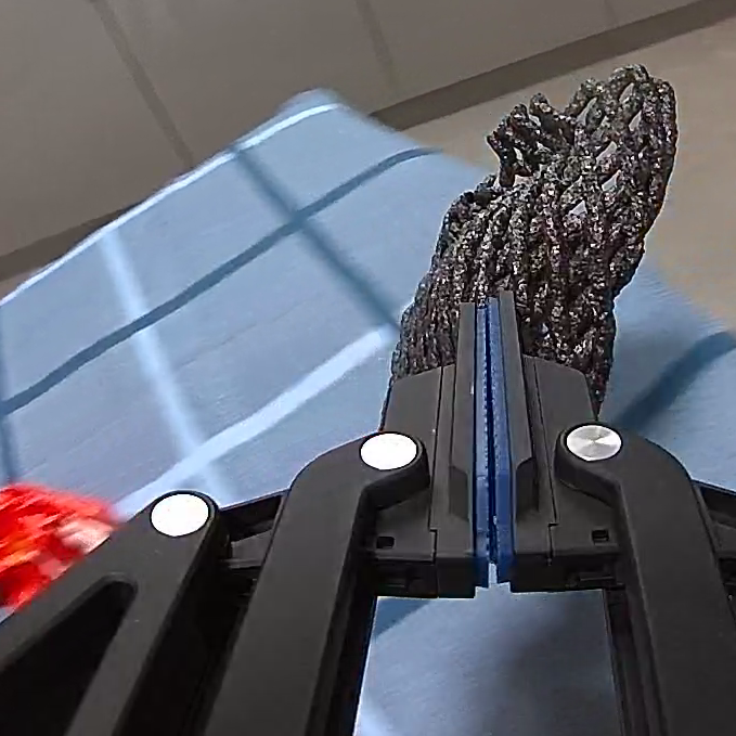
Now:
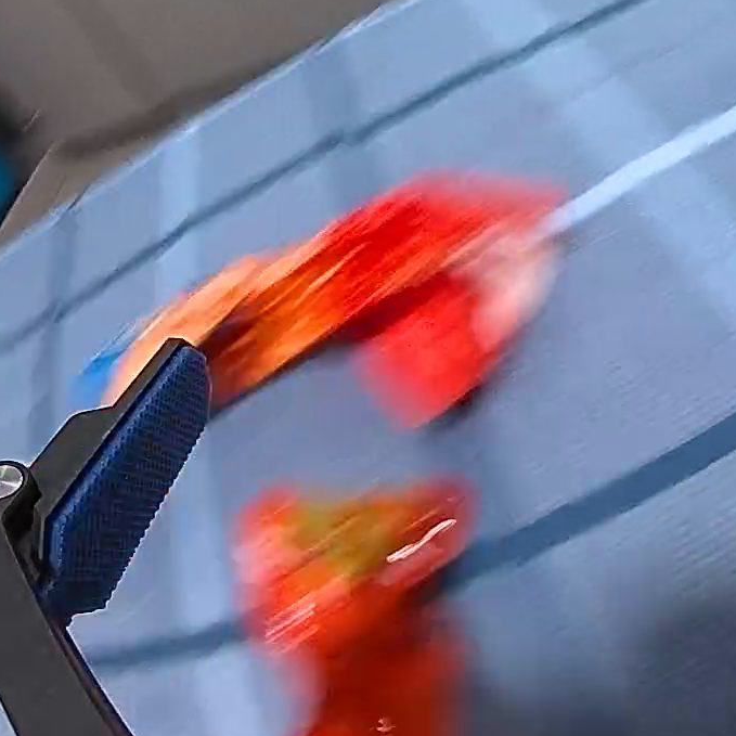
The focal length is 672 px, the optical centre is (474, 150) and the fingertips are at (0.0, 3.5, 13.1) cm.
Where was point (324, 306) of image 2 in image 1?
out of view
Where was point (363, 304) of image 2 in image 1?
out of view
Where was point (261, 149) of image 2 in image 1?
out of view
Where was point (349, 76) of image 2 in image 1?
[0, 351]
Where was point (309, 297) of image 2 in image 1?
out of view
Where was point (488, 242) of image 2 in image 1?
[67, 534]
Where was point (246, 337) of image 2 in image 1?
out of view
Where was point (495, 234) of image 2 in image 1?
[72, 528]
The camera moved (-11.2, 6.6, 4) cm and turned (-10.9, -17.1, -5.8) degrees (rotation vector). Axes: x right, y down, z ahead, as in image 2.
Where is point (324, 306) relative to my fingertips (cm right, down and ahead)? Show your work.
Same point in image 1: out of view, so can't triangulate
Depth by eye ≈ 22.6 cm
Right of the camera ≈ -5.2 cm
Down from the camera ≈ 5.4 cm
Offset = (right, down, depth) - fingertips = (-5.2, 5.4, 22.6) - (0.0, 3.5, 13.1) = (-5.2, 1.9, 9.5) cm
Between the fingers? no
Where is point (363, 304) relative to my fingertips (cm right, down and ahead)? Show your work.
Same point in image 1: out of view, so can't triangulate
Depth by eye ≈ 22.3 cm
Right of the camera = (x - centre x) · depth / focal length = (363 - 474) · 22.3 / 672 = -3.7 cm
Down from the camera = (y - centre y) · depth / focal length = (304 - 150) · 22.3 / 672 = 5.1 cm
Offset = (right, down, depth) - fingertips = (-3.7, 5.1, 22.3) - (0.0, 3.5, 13.1) = (-3.7, 1.6, 9.2) cm
Between the fingers? no
